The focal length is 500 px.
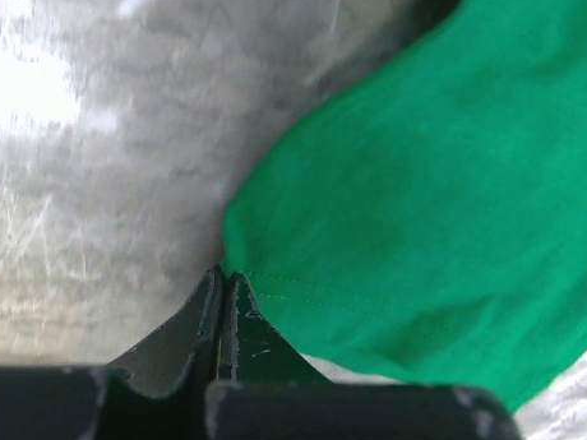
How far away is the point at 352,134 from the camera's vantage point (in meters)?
0.141

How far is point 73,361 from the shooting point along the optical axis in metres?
0.160

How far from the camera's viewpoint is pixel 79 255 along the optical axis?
0.140 m

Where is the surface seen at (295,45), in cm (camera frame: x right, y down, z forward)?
(0.0, -4.3, 12.4)

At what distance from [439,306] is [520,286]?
30mm

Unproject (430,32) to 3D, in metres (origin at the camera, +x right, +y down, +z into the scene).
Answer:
(0.034, -0.047, 0.130)

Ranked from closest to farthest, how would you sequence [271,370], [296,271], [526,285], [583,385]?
1. [271,370]
2. [296,271]
3. [526,285]
4. [583,385]

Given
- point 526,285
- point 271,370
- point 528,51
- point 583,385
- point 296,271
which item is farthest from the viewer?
point 583,385

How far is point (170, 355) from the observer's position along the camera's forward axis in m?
0.084

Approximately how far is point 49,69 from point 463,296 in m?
0.152

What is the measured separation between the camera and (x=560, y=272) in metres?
0.189

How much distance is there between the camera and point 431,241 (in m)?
0.169

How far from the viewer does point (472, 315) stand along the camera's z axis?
0.621 feet

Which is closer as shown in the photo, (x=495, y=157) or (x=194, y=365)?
(x=194, y=365)

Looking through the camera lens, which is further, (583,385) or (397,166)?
(583,385)

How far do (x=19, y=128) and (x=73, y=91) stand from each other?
1.7 centimetres

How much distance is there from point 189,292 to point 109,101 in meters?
0.066

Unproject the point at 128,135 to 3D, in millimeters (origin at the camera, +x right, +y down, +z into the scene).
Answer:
(-42, -22, 125)

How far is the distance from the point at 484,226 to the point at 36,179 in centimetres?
13.8

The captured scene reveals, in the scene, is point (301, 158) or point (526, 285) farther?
point (526, 285)

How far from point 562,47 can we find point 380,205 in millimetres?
64

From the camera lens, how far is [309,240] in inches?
6.23

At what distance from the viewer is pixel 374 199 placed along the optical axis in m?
0.155
